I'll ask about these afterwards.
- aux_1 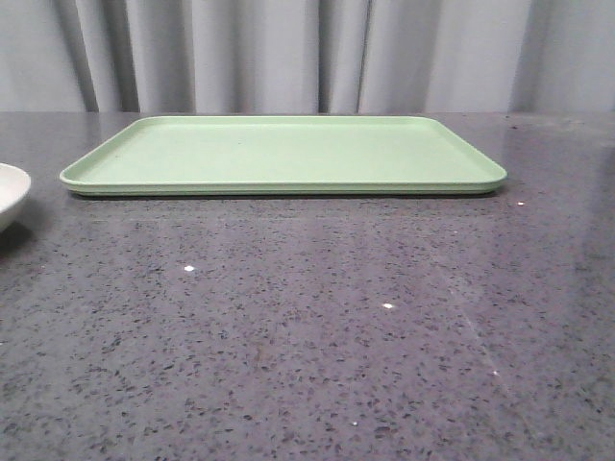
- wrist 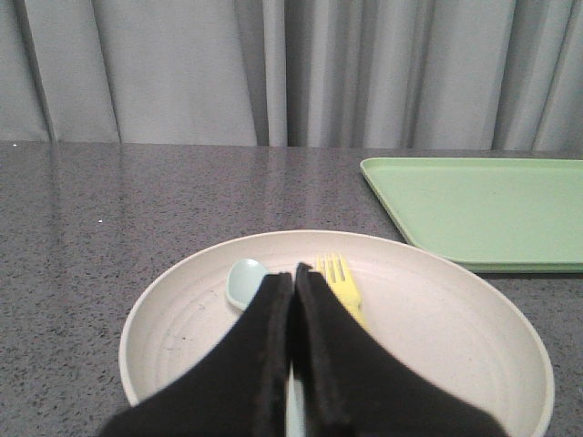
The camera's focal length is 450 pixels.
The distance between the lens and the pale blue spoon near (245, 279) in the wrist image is 28.2 centimeters.
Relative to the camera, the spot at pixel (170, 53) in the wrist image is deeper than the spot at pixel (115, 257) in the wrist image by 27.0 centimeters.
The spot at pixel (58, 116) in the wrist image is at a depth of 61.6 centimeters.
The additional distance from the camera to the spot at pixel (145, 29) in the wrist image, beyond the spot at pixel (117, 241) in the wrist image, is 23.4 centimeters.
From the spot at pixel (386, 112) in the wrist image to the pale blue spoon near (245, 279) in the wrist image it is 44.2 centimeters.
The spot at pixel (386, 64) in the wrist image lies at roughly 62.6 centimeters from the camera.
